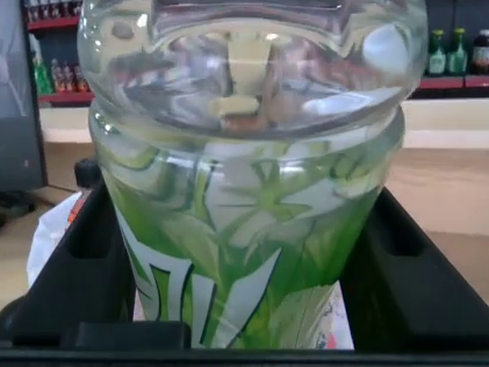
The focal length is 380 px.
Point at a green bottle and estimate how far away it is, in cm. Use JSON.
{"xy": [437, 57], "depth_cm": 161.0}
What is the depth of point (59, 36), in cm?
208.9
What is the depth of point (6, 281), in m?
0.512
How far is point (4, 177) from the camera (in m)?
0.526
